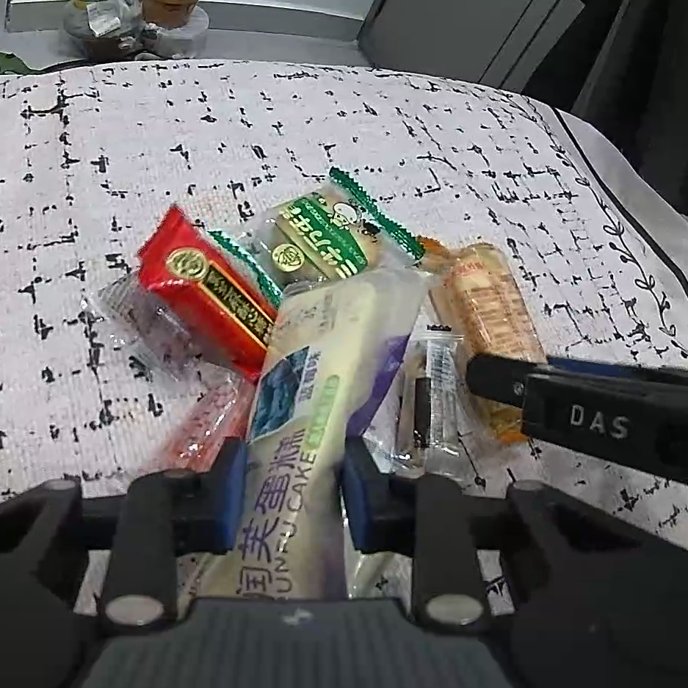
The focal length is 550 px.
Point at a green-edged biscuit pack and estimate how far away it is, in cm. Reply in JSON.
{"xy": [338, 242], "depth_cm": 23.6}
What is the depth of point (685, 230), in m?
0.335
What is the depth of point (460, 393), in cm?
22.7
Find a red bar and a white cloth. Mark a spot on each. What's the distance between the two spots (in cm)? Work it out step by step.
Red bar: pixel (206, 301), depth ≈ 17.9 cm
White cloth: pixel (228, 139), depth ≈ 27.9 cm
Gap across the image ≈ 9.0 cm
Depth gap = 27.9 − 17.9 = 10.0 cm
Distance = √(gap across the image² + depth gap²) = √(9.0² + 10.0²) = 13.5 cm
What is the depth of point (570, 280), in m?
0.308
